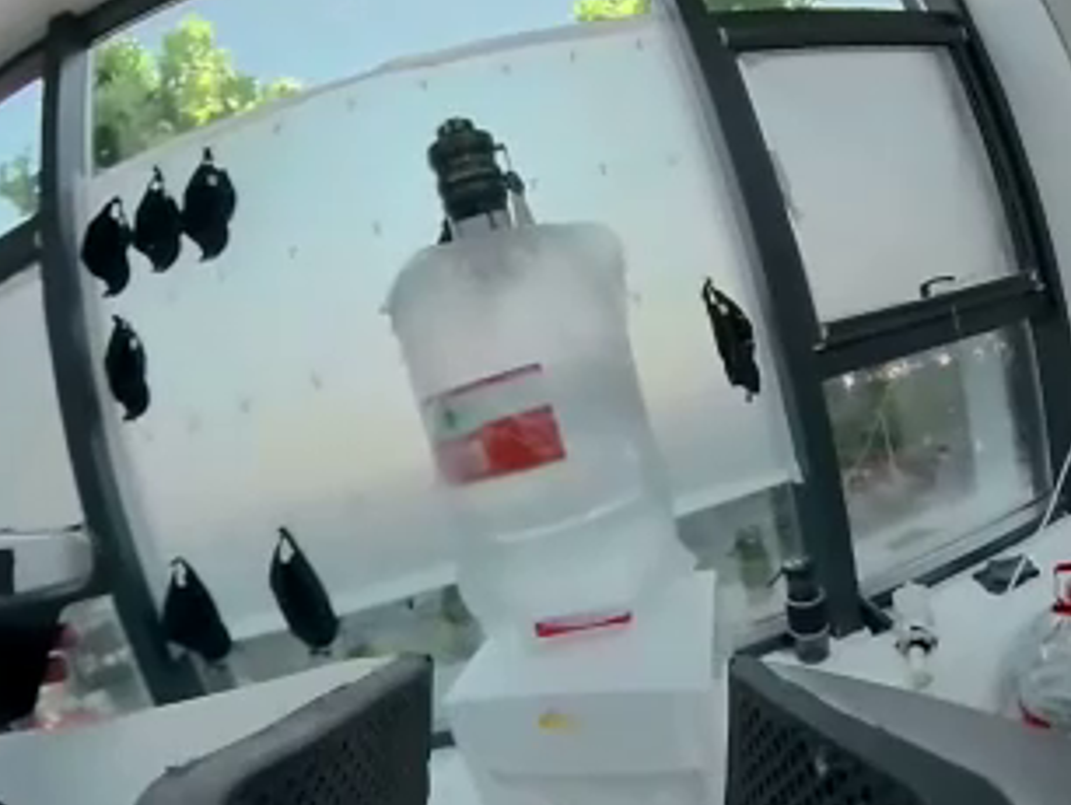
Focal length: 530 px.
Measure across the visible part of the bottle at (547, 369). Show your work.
Physical span ≈ 23.5 cm
Edges: (417, 399), (632, 350)
Span in pixels = sqrt((632 - 417)^2 + (399 - 350)^2) = 221 px
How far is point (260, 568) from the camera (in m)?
1.145
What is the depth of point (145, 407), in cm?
110.0
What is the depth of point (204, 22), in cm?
109.4
